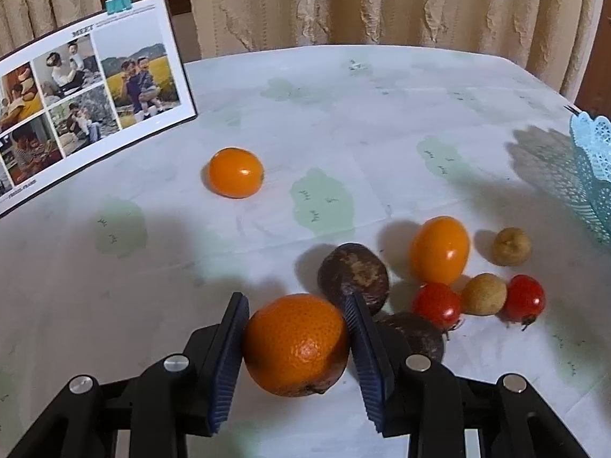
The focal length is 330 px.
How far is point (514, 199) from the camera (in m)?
0.233
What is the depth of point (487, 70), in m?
0.442
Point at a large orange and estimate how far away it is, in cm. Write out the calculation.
Location: (236, 174)
Endpoints: (207, 173), (263, 173)
Apparent span = 263 − 207 = 56 px
True span ≈ 4.0 cm
Depth = focal length × true span ÷ apparent span = 330 × 4.0 ÷ 56 = 23.6 cm
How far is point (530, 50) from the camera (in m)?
0.721
